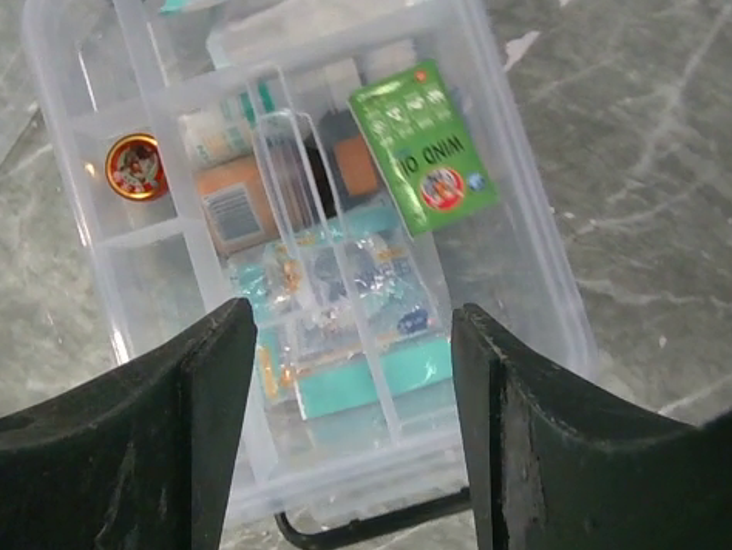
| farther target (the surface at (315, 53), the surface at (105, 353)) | The surface at (105, 353) |
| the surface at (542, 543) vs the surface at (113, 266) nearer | The surface at (542, 543) |
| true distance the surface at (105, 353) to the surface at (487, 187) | 9.7 inches |
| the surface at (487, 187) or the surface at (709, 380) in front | The surface at (487, 187) |
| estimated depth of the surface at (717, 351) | 12.8 inches |
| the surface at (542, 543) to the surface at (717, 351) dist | 11.9 inches |
